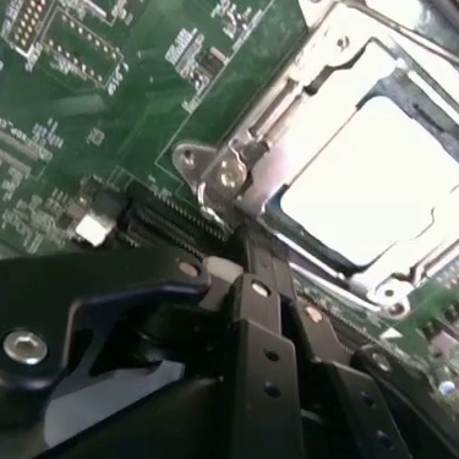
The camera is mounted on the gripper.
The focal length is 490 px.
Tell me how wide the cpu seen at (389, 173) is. 0.044m, roughly.
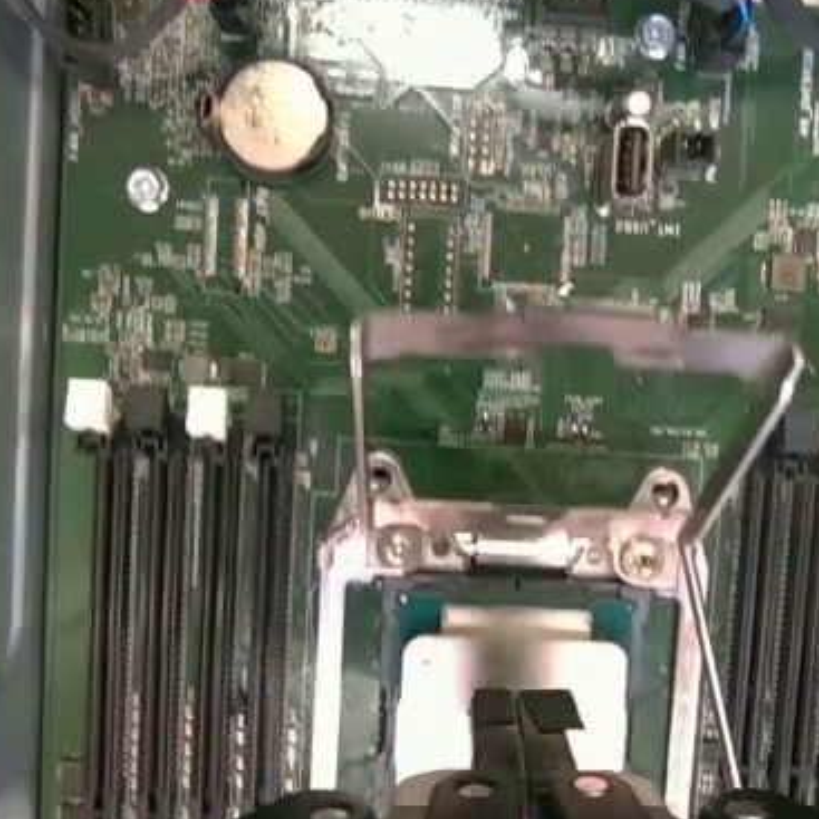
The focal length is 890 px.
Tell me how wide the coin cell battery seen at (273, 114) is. 0.022m, roughly.
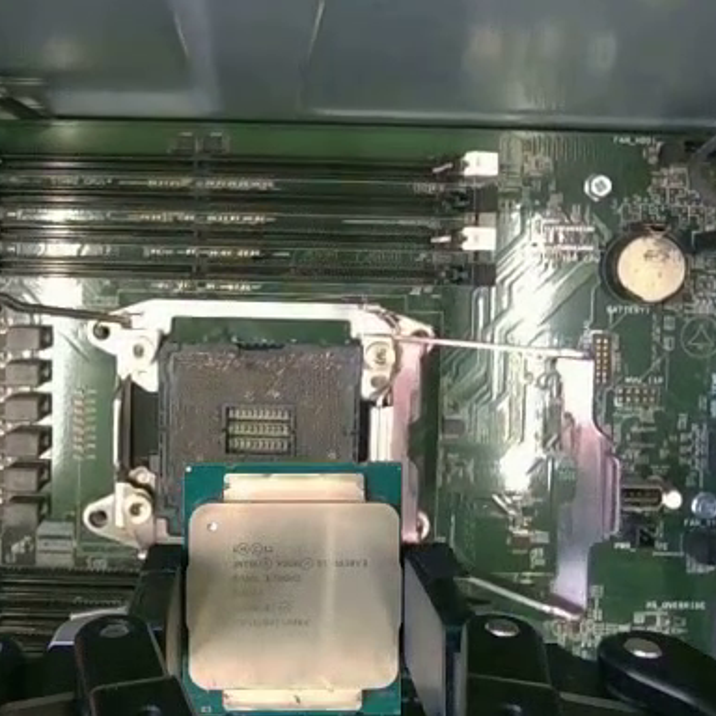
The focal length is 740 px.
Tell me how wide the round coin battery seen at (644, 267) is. 0.023m, roughly.
